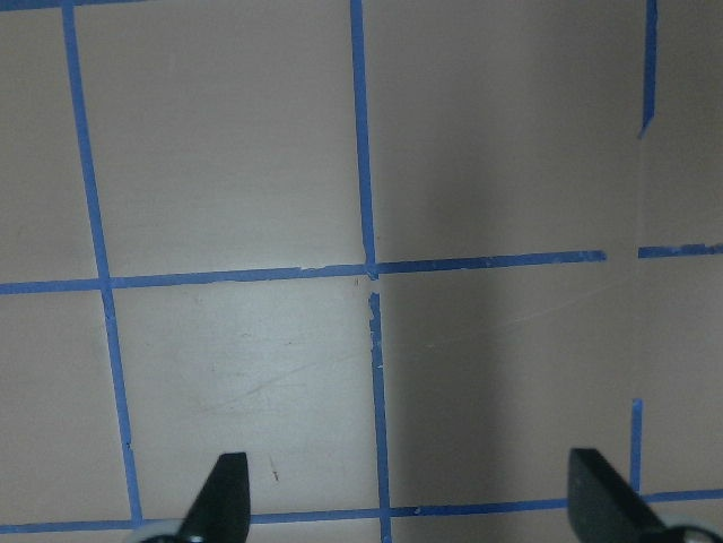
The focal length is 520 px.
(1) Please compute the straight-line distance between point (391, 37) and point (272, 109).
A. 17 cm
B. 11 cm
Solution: B.
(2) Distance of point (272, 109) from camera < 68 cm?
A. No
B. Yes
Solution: B.
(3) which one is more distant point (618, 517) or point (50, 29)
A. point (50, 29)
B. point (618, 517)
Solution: A.
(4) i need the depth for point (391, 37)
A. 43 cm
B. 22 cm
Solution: A.
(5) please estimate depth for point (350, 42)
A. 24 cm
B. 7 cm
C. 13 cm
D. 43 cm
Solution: D.
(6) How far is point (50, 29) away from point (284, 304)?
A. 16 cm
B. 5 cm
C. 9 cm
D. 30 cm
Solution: D.
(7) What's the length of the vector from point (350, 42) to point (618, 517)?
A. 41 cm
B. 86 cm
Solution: A.
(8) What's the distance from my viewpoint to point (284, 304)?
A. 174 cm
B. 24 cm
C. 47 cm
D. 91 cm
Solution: C.
